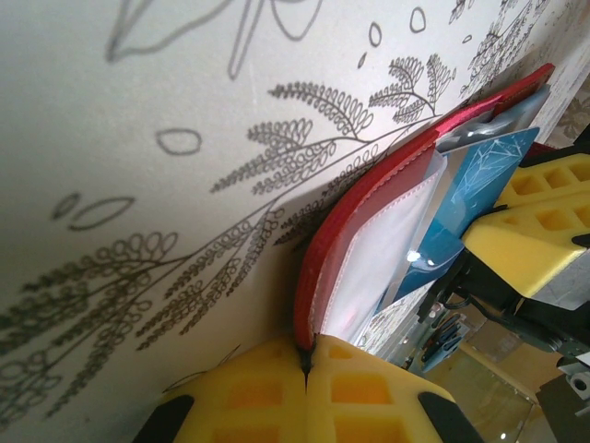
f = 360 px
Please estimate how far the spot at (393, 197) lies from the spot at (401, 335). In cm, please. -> About 34.3 centimeters.
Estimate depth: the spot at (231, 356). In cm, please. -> About 7.7 centimeters.
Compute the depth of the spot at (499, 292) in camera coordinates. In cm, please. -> About 41.5 centimeters.
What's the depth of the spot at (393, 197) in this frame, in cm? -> About 8.3 centimeters.
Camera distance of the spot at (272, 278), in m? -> About 0.071 meters.
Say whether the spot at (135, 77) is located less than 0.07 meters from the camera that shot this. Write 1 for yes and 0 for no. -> 1
